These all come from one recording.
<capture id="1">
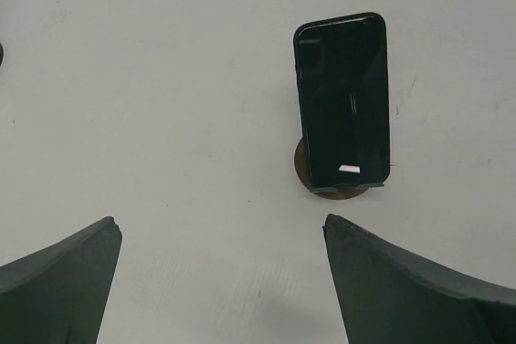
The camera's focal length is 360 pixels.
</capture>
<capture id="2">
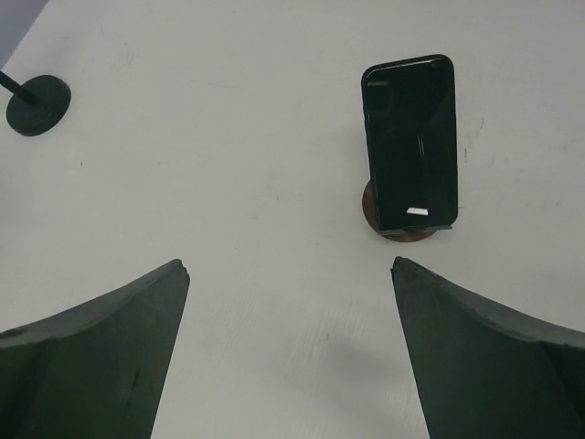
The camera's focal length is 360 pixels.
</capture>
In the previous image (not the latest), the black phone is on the right.
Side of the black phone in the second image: right.
